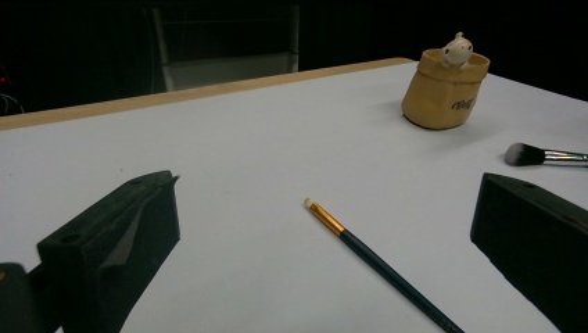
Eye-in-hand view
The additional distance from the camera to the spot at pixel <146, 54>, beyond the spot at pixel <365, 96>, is 1.041 m.
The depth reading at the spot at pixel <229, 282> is 0.183 m.
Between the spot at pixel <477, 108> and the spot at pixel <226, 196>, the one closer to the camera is the spot at pixel <226, 196>.
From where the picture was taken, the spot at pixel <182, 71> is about 1.611 m away.
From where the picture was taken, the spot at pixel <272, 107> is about 0.403 m away.
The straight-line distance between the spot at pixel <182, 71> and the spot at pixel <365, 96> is 1.419 m.
